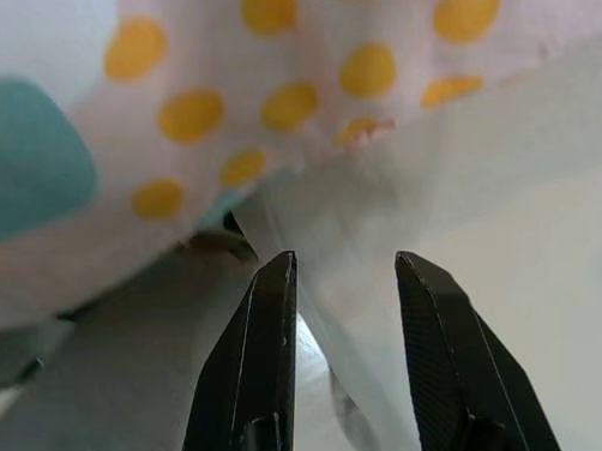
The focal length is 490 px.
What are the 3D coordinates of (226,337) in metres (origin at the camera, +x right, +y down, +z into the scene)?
(-0.011, 0.017, 0.076)

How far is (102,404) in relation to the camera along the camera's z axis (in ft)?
0.456

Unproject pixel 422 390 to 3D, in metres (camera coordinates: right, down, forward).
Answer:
(0.021, 0.029, 0.086)

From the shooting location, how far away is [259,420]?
81mm

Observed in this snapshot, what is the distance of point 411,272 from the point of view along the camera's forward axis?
3.81 inches

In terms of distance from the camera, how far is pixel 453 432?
0.238 ft

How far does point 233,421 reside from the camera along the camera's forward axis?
7.3 cm

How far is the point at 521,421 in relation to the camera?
6.9 centimetres

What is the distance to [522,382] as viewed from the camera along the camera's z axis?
0.246 ft

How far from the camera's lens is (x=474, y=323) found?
0.083 m

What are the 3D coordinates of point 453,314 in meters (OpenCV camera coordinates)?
(0.026, 0.015, 0.084)

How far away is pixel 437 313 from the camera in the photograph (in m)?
0.085
